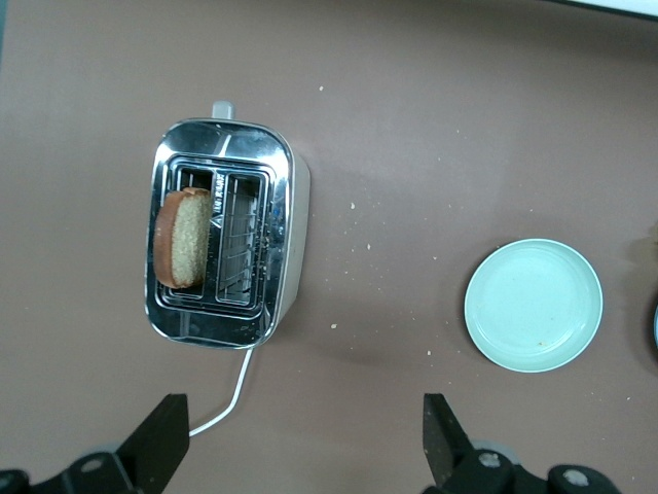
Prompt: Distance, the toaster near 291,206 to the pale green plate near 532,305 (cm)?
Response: Roughly 40.2 centimeters.

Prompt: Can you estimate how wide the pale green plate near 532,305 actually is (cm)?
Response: Roughly 20.0 centimeters.

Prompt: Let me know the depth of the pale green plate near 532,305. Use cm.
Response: Roughly 59.2 centimeters.

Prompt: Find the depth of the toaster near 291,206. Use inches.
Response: Roughly 16.7 inches.

